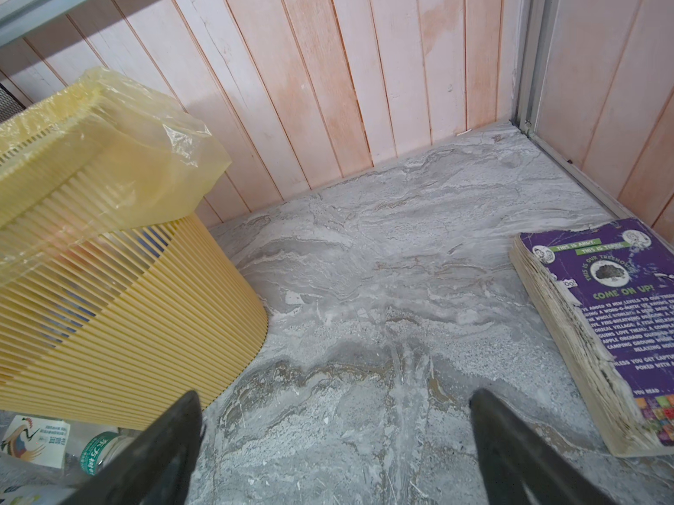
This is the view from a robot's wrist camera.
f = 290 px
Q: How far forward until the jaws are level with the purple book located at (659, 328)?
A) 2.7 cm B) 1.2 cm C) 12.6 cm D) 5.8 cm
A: C)
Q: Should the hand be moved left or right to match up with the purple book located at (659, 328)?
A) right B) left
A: A)
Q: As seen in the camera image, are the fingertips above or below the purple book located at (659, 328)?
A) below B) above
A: A)
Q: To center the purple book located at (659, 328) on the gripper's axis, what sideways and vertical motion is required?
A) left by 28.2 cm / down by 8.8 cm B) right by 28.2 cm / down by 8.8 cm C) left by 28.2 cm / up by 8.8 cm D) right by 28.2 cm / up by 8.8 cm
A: B)
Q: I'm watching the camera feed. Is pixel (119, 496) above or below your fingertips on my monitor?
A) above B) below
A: B)
